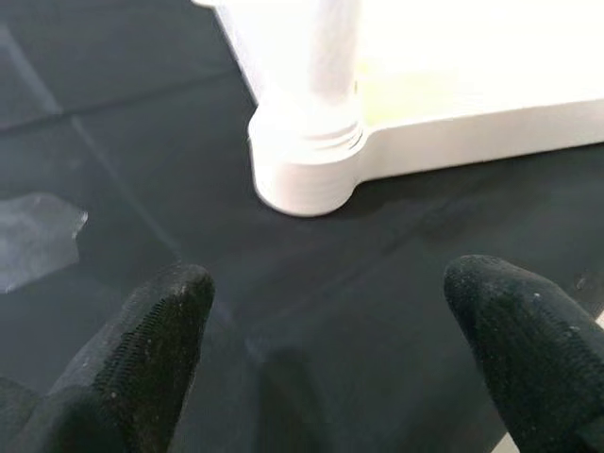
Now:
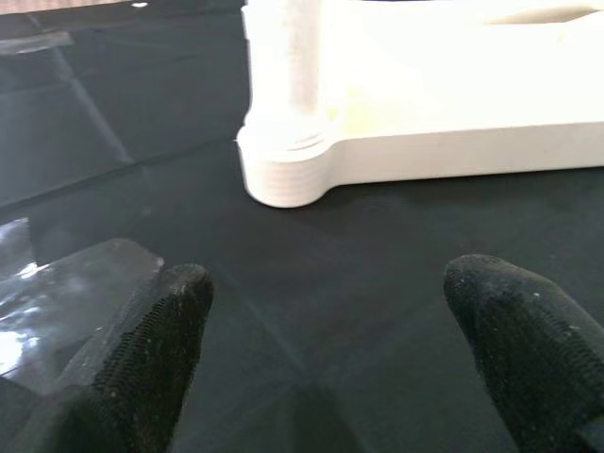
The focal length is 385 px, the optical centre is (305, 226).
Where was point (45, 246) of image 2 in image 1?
out of view
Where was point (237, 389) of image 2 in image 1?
hidden
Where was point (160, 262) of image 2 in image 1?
[85, 218]
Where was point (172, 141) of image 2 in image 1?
[106, 90]
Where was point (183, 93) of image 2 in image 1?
[122, 40]
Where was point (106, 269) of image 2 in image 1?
[22, 225]
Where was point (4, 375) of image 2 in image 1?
out of view
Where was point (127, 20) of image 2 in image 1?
out of view
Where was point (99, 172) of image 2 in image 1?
[20, 121]
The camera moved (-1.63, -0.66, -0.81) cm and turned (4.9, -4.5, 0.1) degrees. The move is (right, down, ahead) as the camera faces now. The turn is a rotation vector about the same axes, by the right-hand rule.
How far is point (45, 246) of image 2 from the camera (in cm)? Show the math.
Same point in image 1: out of view, so can't triangulate
Estimated depth ≈ 20.8 cm
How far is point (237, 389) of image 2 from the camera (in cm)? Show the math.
Same point in image 1: hidden, so can't triangulate
Estimated depth ≈ 15.3 cm
